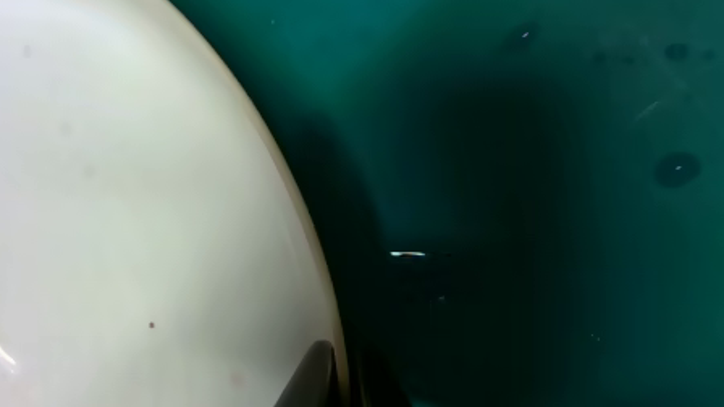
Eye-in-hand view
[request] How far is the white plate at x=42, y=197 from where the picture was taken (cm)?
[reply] 11.9 cm, roughly.
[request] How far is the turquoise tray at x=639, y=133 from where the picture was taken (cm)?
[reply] 8.6 cm, roughly.
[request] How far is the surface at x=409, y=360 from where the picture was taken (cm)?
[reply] 10.2 cm, roughly.
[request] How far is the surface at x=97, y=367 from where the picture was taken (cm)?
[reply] 12.1 cm, roughly.
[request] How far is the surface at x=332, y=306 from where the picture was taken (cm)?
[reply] 10.2 cm, roughly.
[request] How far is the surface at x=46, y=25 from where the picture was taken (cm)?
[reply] 11.2 cm, roughly.
